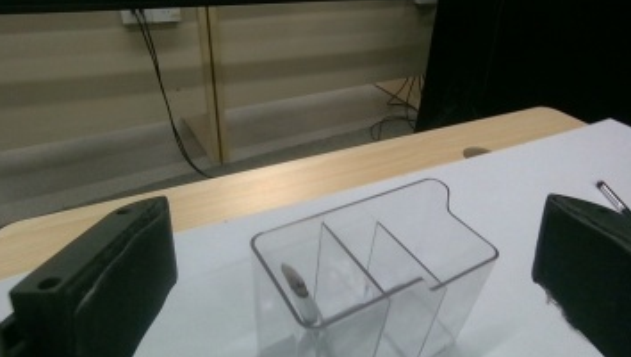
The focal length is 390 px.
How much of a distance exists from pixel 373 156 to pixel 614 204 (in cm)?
26.7

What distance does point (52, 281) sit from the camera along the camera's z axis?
59 mm

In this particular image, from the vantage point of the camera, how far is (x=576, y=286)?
79 mm

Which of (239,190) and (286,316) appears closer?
(286,316)

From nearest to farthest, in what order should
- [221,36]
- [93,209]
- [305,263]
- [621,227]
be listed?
[621,227] → [305,263] → [93,209] → [221,36]

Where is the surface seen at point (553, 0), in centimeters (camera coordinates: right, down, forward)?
(71.0, -52.9, 115.7)

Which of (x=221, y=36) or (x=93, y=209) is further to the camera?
(x=221, y=36)

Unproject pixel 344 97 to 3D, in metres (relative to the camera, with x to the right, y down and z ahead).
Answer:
(0.146, -0.402, 1.933)

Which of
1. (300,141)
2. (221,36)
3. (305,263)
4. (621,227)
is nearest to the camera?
(621,227)

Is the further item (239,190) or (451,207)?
(239,190)

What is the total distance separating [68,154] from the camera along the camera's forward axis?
1404 mm

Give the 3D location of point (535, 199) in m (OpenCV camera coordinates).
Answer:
(0.234, 0.022, 0.410)

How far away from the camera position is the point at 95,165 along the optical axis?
57.40 inches

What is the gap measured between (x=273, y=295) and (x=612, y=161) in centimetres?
50.7

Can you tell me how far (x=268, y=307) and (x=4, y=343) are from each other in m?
0.144

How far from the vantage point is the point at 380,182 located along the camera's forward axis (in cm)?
41.6

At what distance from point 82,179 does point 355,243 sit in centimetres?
151.4

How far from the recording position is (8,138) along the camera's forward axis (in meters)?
1.151

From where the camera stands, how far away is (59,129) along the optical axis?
1212mm

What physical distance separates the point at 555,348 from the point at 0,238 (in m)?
0.467

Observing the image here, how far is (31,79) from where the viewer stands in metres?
1.108

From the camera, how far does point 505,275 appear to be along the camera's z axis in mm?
317

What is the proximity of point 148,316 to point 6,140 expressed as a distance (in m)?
1.404
